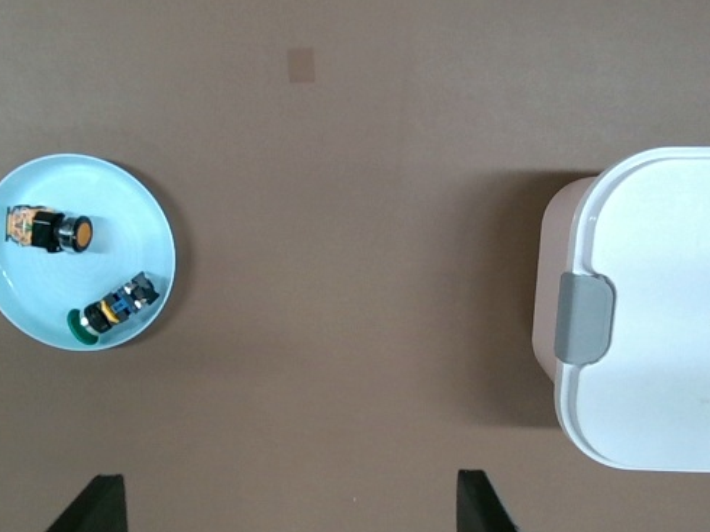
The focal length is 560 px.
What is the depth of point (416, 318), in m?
0.548
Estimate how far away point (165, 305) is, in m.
0.545
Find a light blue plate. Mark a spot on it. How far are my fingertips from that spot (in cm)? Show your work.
Where the fingertips would meet: pixel (295, 482), depth ≈ 16.4 cm
Light blue plate: pixel (34, 286), depth ≈ 54.1 cm
Ahead = object depth - fingertip depth = 54.1 - 16.4 = 37.7 cm
Right of the fingertips ≈ -27.7 cm
Down from the fingertips ≈ -4.7 cm
Total distance = √(ahead² + right² + down²) = √(37.7² + (-27.7)² + (-4.7)²) = 47.0 cm
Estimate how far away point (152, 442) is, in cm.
57.0
